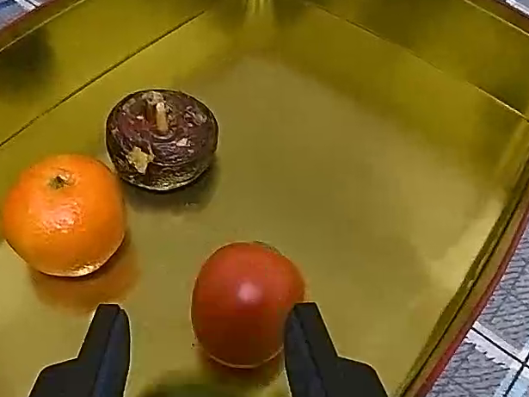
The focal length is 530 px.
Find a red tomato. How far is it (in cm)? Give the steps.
Pixel: (249, 288)
Opposite edges: (218, 362), (268, 246)
Size in the image = √((268 − 218)² + (362 − 246)²) = 126 px
True size ≈ 3.5 cm
Distance from the camera = focal length × true size ÷ size in the image = 530 × 3.5 ÷ 126 = 14.7 cm
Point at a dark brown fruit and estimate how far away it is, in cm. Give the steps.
Pixel: (163, 133)
Opposite edges: (106, 140), (217, 140)
Size in the image = 217 − 106 = 111 px
True size ≈ 3.9 cm
Distance from the camera = focal length × true size ÷ size in the image = 530 × 3.9 ÷ 111 = 18.6 cm
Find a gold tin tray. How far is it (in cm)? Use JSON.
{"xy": [391, 109], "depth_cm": 21.6}
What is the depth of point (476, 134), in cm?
20.7
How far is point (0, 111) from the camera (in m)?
0.199
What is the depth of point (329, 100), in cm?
22.1
